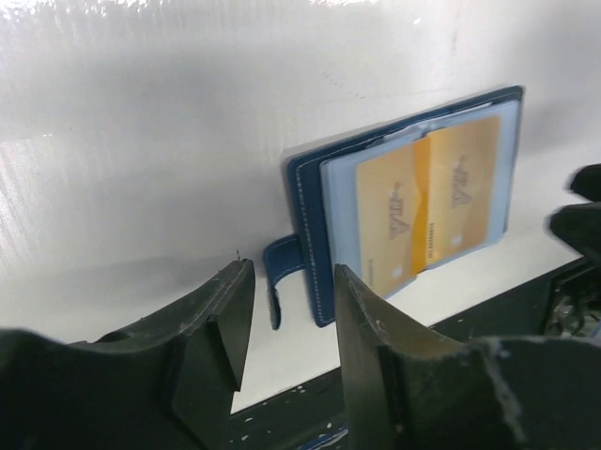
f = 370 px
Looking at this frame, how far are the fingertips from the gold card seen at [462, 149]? 12.7 cm
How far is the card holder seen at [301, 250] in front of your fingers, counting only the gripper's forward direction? 2.7 cm
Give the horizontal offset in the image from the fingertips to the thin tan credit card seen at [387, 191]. 4.8 cm right
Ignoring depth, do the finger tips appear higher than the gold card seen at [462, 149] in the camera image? no
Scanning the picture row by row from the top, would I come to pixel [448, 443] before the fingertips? no
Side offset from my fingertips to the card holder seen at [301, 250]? 0.4 cm right
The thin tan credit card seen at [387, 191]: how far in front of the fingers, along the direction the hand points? 5.2 cm
